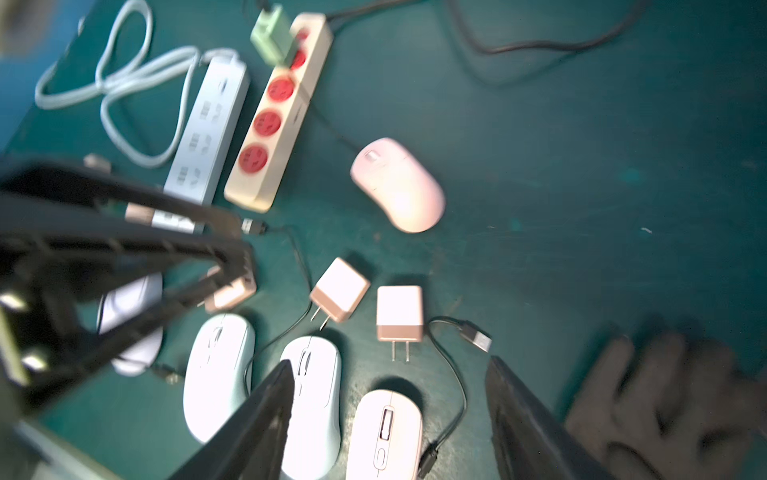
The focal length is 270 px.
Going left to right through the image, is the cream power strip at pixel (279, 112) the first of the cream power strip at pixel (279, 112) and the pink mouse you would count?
yes
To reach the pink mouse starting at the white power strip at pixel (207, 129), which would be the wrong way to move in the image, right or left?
left
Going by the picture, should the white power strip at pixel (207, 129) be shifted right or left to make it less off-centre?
right
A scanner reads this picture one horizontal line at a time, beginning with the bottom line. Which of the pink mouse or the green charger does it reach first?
the pink mouse
